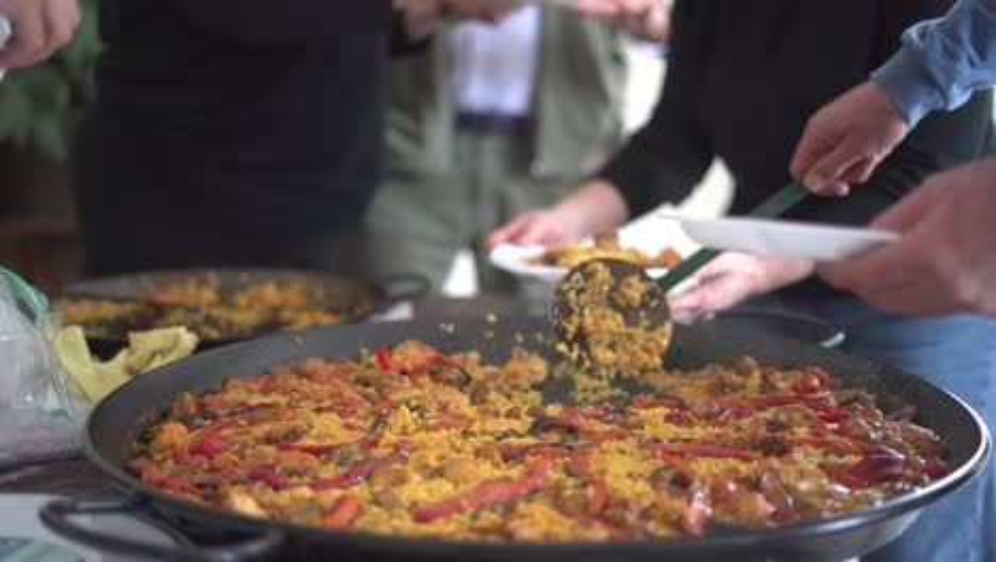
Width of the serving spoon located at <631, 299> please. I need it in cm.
11
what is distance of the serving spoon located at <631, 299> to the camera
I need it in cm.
190
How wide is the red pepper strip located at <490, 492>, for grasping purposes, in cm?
2
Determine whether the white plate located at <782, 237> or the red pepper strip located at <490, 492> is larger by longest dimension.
white plate
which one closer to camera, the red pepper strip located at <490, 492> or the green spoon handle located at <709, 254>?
red pepper strip
